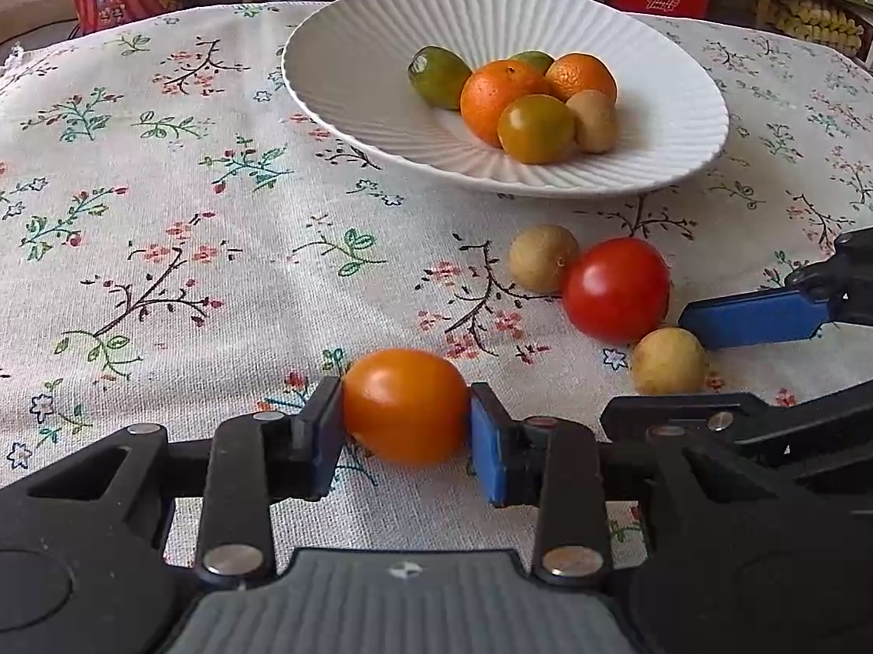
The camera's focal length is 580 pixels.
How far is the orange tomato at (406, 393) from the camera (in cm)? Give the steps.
Physical span ≈ 3.1 cm
Edges: (406, 348), (406, 466)
Apparent span = 466 - 348 = 118 px
Distance = focal length * physical span / apparent span = 580 * 3.1 / 118 = 15.2 cm
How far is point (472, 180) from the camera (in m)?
0.182
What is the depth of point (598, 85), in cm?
24.3
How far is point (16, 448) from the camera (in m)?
0.144
